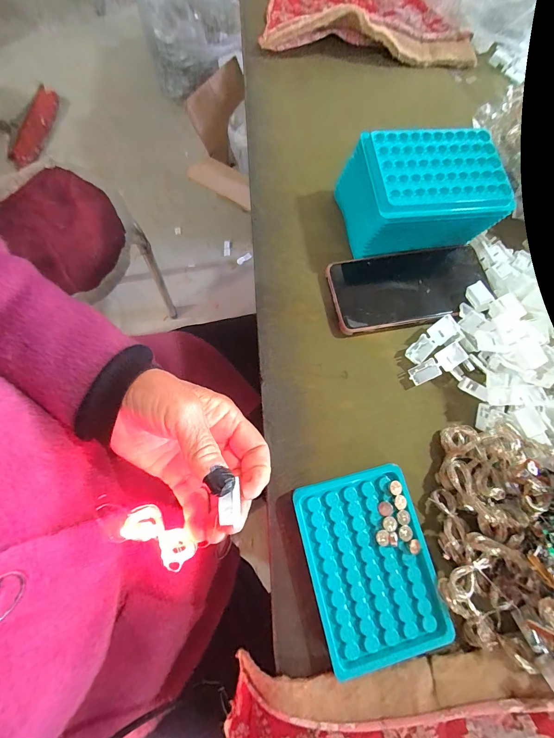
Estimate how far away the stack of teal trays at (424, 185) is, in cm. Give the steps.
Edge pixels: (334, 196), (515, 196)
True size: about 18.3 cm
Size in the image = 515 - 334 = 181 px
Focal length: about 330 px
Depth = focal length * true size / size in the image = 330 * 18.3 / 181 = 33.4 cm
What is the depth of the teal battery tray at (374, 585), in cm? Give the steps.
Edge pixels: (337, 478), (398, 663)
True size: about 15.5 cm
Size in the image = sqrt((398 - 337)^2 + (663 - 478)^2) = 195 px
Depth = focal length * true size / size in the image = 330 * 15.5 / 195 = 26.2 cm
